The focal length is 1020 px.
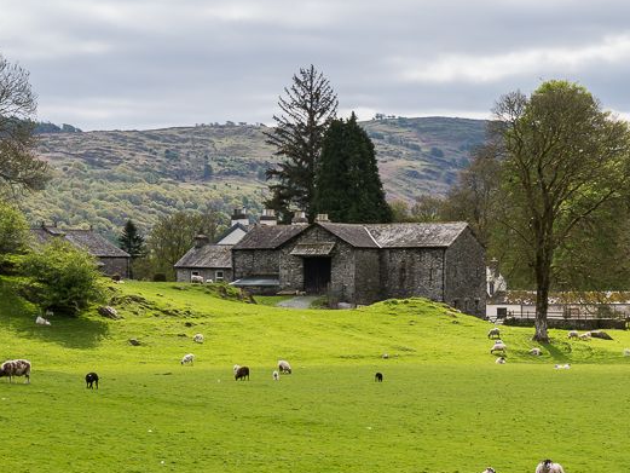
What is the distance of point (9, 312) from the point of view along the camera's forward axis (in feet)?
211

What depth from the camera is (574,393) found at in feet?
142

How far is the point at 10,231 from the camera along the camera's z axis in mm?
69964

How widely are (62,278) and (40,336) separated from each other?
20.7ft

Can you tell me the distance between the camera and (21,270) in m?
70.1

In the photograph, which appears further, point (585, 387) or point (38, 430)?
point (585, 387)

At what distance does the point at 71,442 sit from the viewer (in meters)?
27.9

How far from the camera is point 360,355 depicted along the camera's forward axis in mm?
63043

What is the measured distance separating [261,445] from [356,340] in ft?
133

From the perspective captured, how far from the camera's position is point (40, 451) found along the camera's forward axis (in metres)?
26.4

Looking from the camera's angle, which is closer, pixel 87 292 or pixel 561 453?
pixel 561 453

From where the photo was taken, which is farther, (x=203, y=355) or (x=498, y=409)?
(x=203, y=355)

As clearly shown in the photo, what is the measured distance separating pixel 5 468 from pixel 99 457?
2670mm

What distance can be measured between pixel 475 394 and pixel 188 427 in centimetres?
1516

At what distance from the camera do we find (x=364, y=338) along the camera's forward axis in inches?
2775

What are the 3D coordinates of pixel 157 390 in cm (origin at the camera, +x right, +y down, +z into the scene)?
(-605, 591, 3966)

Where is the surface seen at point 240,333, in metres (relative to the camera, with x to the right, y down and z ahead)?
(-4.91, 6.35, 67.44)

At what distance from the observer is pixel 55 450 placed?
87.4ft

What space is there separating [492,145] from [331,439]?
51.2 metres

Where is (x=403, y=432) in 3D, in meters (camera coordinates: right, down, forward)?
(2.76, 6.12, 31.98)

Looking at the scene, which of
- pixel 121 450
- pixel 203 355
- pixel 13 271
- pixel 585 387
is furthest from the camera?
pixel 13 271

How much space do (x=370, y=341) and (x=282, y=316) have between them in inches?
373

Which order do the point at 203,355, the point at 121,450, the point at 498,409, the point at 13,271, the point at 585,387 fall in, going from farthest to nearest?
the point at 13,271
the point at 203,355
the point at 585,387
the point at 498,409
the point at 121,450
